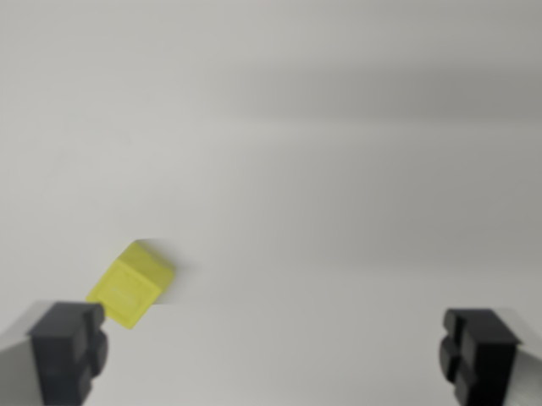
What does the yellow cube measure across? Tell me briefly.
The real width of the yellow cube is roughly 5.5 centimeters.
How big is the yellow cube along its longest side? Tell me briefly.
The estimate for the length of the yellow cube is 8.3 centimeters.
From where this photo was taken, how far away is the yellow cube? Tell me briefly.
The range from the camera to the yellow cube is 41.6 centimeters.
